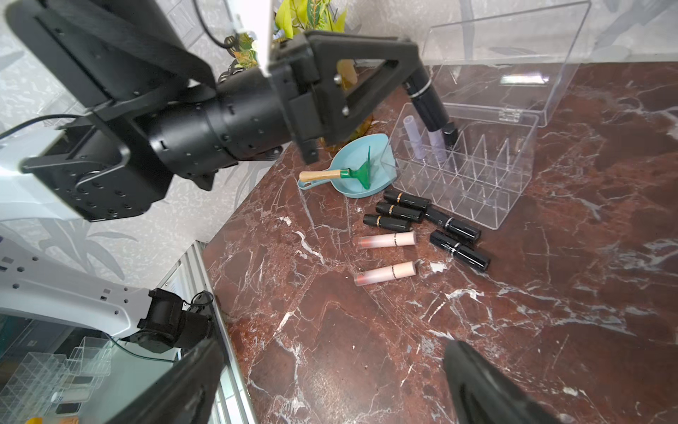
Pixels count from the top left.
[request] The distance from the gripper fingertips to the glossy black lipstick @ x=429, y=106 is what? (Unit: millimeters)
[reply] 191
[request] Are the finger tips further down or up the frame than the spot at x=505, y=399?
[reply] up
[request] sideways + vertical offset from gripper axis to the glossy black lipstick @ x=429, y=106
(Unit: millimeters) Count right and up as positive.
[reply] 82, 73
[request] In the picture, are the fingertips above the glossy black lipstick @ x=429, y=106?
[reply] no
